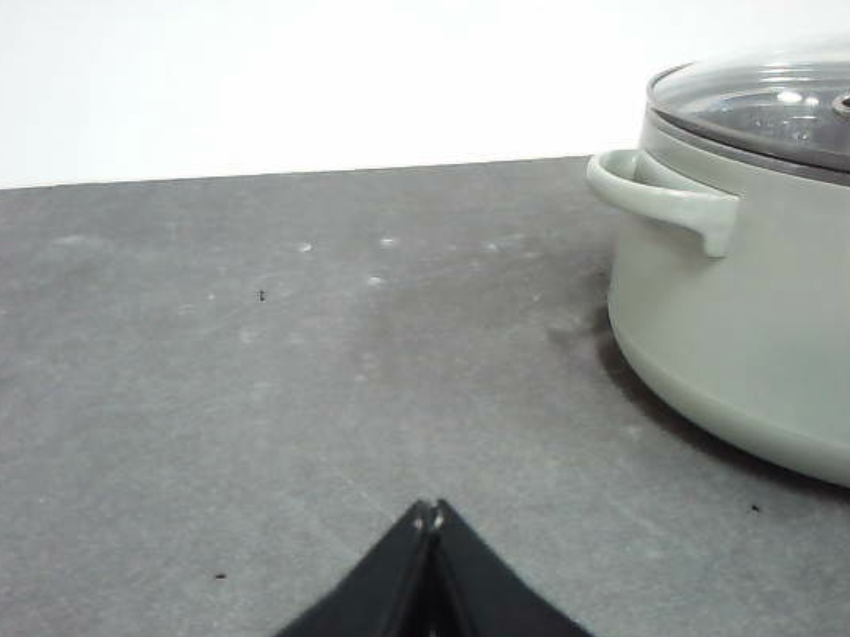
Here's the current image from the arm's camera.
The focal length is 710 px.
[request] Fingertips to the pot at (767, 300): how far? Roughly is fine. Reply in plain English.
[reply] 20 cm.
